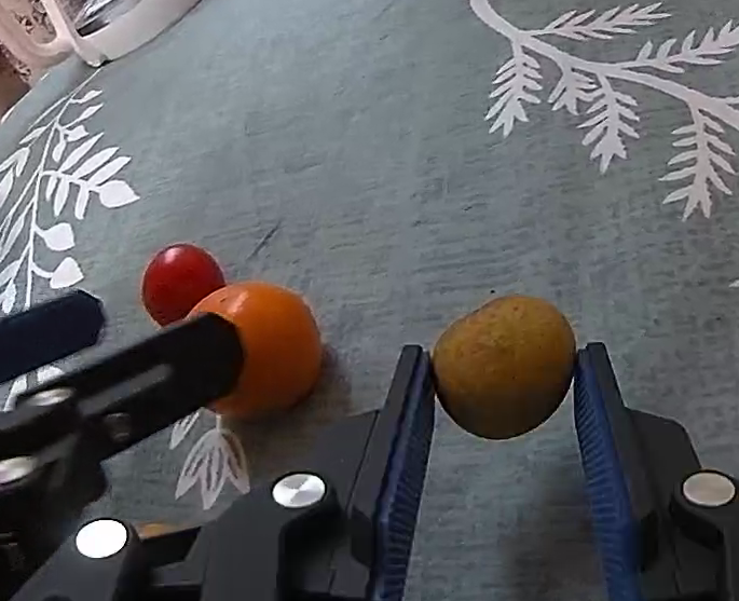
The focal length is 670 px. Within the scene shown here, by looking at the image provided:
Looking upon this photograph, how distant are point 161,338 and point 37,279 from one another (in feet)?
0.725

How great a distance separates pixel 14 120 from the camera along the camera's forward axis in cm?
50.9

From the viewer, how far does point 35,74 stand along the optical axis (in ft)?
2.472

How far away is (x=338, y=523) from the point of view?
81 mm

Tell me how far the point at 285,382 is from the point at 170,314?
0.212ft

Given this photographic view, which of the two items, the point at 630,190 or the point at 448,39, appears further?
the point at 448,39

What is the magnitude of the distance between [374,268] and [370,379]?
3.9 centimetres

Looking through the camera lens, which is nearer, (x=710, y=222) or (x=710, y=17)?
(x=710, y=222)

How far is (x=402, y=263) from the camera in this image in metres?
0.197

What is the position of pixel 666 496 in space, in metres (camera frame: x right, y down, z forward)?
(0.036, 0.026, 0.076)

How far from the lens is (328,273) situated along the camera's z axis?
0.211 meters

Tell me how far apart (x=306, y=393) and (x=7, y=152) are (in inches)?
16.23

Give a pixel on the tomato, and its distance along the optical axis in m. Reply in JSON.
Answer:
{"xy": [177, 283], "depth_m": 0.215}

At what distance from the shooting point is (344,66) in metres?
0.287

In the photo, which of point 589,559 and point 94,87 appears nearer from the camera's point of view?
point 589,559

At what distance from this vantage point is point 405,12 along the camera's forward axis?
29.2cm

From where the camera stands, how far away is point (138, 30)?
476 millimetres

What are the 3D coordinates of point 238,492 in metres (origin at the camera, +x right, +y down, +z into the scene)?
(-0.037, 0.053, 0.176)
